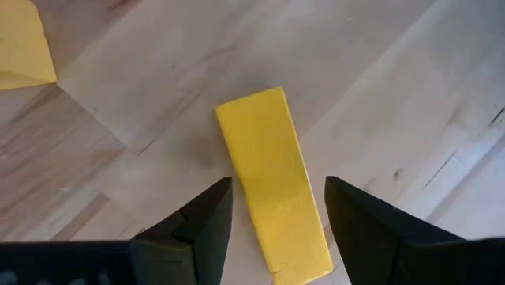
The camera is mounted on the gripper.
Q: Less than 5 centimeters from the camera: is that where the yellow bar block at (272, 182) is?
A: nope
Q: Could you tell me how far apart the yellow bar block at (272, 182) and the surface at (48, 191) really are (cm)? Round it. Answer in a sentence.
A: A straight line from the yellow bar block at (272, 182) to the surface at (48, 191) would be 9 centimeters long.
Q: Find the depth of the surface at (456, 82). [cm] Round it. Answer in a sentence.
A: The camera's distance to the surface at (456, 82) comes out to 14 centimeters.
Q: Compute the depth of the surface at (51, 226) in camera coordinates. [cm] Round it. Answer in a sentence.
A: The z-distance from the camera to the surface at (51, 226) is 11 centimeters.
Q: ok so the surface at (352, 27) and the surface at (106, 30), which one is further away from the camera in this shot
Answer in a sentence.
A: Of the surface at (352, 27) and the surface at (106, 30), the more remote from the camera is the surface at (352, 27).
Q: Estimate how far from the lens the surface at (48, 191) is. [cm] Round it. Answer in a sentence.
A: The surface at (48, 191) lies at roughly 11 centimeters from the camera.
